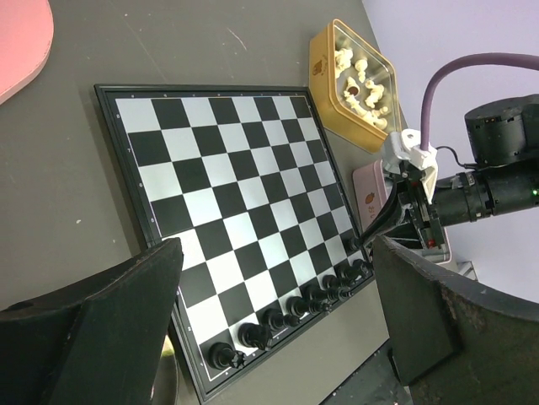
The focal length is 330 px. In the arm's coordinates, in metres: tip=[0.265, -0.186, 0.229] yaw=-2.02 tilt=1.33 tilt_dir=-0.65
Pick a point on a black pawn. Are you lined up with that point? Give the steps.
Black pawn: at (223, 358)
Going straight down, the gripper lands at: (143, 290)
Gap right in the image ~ 0.080 m
Gap up in the image ~ -0.056 m
Image right, in the arm's axes = (cos(yaw), sin(yaw)) = (cos(-2.02), sin(-2.02)) = (-0.434, -0.901)
Image up, in the arm's axes = (-sin(yaw), cos(yaw)) = (0.901, -0.434)
Move = gap right * image right + gap up * image up = 0.080 * (-0.434, -0.901) + (-0.056) * (0.901, -0.434) = (-0.085, -0.048) m
Goal = tip + move = (0.265, -0.186) + (-0.085, -0.048) = (0.180, -0.234) m
Distance to move = sqrt((-0.085)**2 + (-0.048)**2) = 0.098 m
Lined up (within 0.02 m)? 0.098 >= 0.02, so no
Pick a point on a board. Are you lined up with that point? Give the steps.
Board: at (229, 170)
Going straight down, the gripper lands at: (143, 290)
Gap right in the image ~ 0.075 m
Gap up in the image ~ 0.141 m
Image right, in the arm's axes = (cos(yaw), sin(yaw)) = (cos(-2.02), sin(-2.02)) = (-0.434, -0.901)
Image up, in the arm's axes = (-sin(yaw), cos(yaw)) = (0.901, -0.434)
Move = gap right * image right + gap up * image up = 0.075 * (-0.434, -0.901) + 0.141 * (0.901, -0.434) = (0.094, -0.129) m
Goal = tip + move = (0.265, -0.186) + (0.094, -0.129) = (0.359, -0.315) m
Distance to move = sqrt(0.094**2 + (-0.129)**2) = 0.160 m
Lined up (within 0.02 m)? 0.160 >= 0.02, so no
